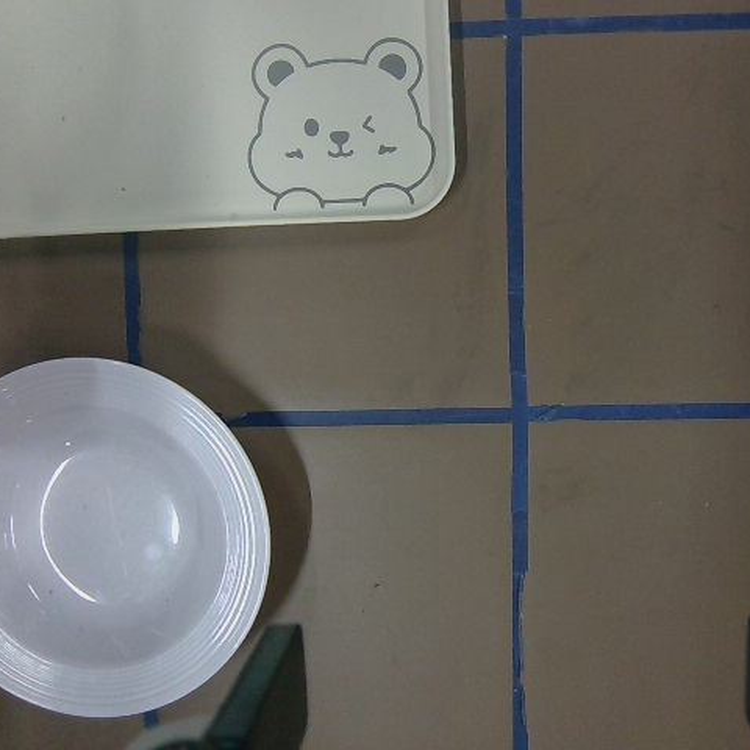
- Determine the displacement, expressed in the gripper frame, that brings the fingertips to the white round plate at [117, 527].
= Left: 23.8 centimeters, down: 7.4 centimeters, forward: 30.1 centimeters
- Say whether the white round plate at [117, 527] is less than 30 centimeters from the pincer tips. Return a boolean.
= False
